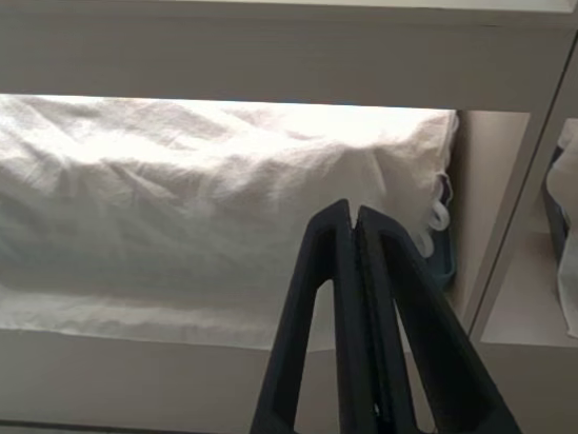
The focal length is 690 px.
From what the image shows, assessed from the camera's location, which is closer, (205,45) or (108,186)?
(205,45)

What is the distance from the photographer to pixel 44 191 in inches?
35.33

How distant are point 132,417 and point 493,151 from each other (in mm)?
772

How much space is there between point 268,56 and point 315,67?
39mm

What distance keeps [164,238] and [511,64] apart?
503 millimetres

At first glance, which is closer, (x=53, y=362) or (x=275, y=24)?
(x=275, y=24)

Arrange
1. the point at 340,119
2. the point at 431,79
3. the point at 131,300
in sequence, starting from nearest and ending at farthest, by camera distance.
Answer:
the point at 431,79 → the point at 340,119 → the point at 131,300

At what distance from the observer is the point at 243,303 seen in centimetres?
92.1

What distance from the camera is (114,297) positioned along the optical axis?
0.940m

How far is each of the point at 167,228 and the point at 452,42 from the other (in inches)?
18.51

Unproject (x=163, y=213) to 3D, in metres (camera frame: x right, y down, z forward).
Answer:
(-0.159, -0.002, 0.884)

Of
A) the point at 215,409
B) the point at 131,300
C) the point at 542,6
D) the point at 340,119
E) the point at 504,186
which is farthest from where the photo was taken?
the point at 215,409

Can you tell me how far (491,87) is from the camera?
0.584 meters

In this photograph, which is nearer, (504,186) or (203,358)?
(504,186)

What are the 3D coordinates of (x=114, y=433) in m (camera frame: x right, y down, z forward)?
(-0.316, 0.394, 1.236)

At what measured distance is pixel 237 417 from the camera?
3.730 feet

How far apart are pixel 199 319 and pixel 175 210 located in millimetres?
155

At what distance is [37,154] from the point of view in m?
0.893

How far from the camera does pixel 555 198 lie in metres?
0.937

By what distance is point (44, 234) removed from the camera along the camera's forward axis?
0.929 metres

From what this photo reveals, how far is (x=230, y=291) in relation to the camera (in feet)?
3.024

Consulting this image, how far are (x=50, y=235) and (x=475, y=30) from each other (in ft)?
2.054

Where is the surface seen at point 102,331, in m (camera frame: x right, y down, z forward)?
(-0.252, 0.156, 0.932)
